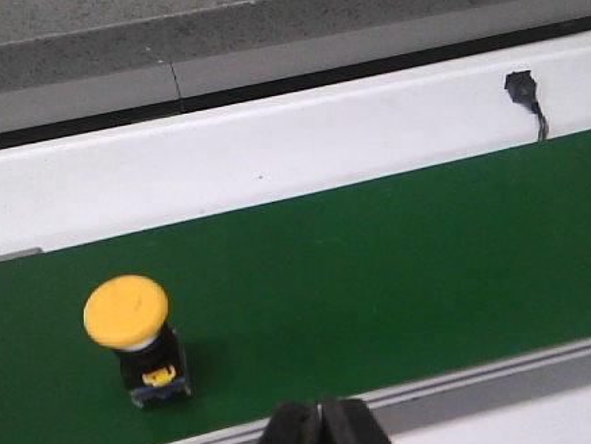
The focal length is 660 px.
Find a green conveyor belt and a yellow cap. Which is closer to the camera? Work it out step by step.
Green conveyor belt: pixel (421, 274), depth ≈ 39.1 cm
Yellow cap: pixel (127, 309), depth ≈ 30.2 cm
Depths: 30.2 < 39.1
Answer: yellow cap
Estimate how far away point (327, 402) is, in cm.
11.7
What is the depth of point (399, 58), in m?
0.595
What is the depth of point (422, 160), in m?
0.533
